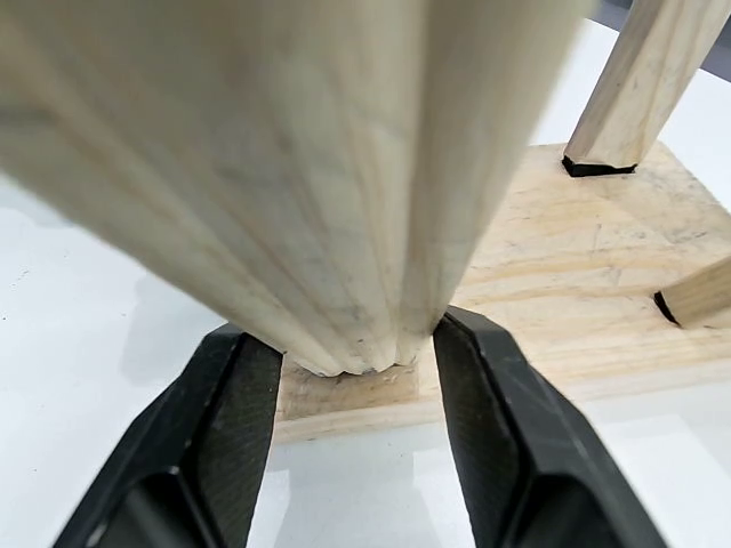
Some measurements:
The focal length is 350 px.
- The spot at (367, 529) from the spot at (82, 139), distance?
A. 252 mm B. 54 mm C. 116 mm
- C. 116 mm
- Guess how far the spot at (319, 430) is from the lens.
A. 40 mm B. 118 mm C. 23 mm D. 69 mm
- B. 118 mm
- What's the depth to the spot at (457, 313)?
A. 341 mm B. 171 mm C. 86 mm D. 43 mm
- C. 86 mm
- Checking: how far is the spot at (82, 139) from my camera right now?
A. 35 mm B. 15 mm C. 23 mm D. 53 mm
- A. 35 mm
- Which object lies further away from the lens, the spot at (367, 529) or the spot at (600, 291)?
A. the spot at (600, 291) B. the spot at (367, 529)
- A. the spot at (600, 291)
- Need the farther of the spot at (141, 56) and the spot at (240, 312) from the camera.
A. the spot at (240, 312) B. the spot at (141, 56)
- A. the spot at (240, 312)
